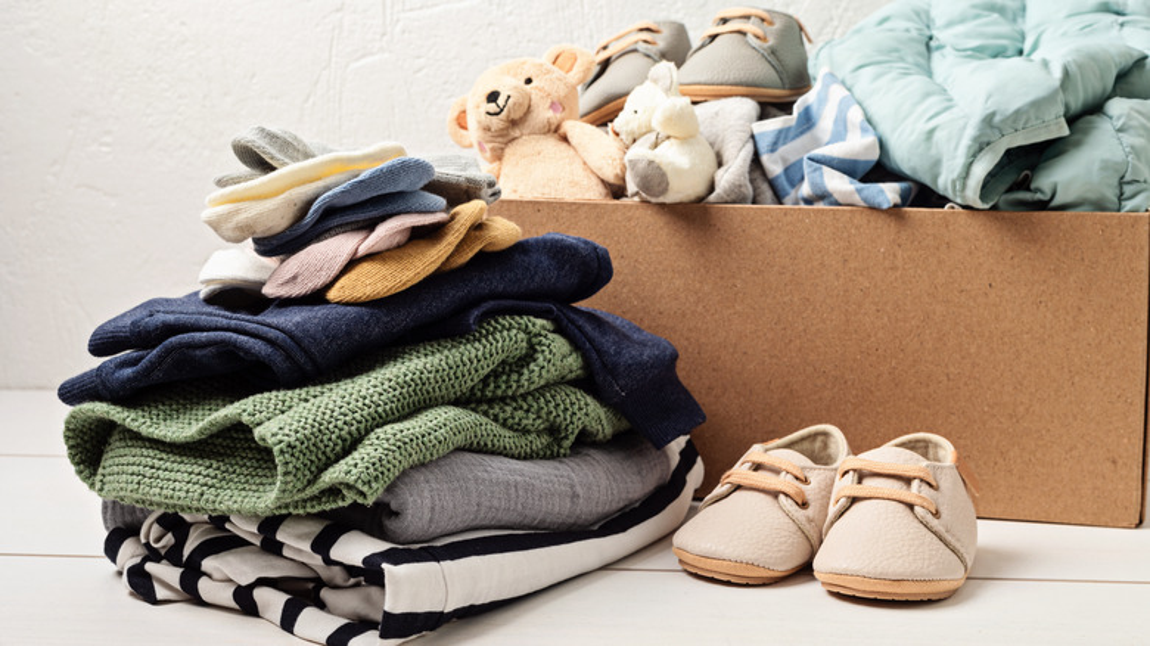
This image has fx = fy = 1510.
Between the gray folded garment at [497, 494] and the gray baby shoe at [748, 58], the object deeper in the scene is the gray baby shoe.
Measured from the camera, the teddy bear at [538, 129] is 922 mm away.
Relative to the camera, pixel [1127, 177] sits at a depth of 813 mm.
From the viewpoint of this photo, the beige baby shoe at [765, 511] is 742 mm away.
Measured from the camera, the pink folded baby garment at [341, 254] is 696 mm away.
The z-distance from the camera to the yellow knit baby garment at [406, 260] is 704 mm.
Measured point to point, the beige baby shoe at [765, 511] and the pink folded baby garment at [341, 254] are 240 mm apart.
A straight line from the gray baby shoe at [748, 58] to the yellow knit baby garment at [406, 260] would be 333 mm long.
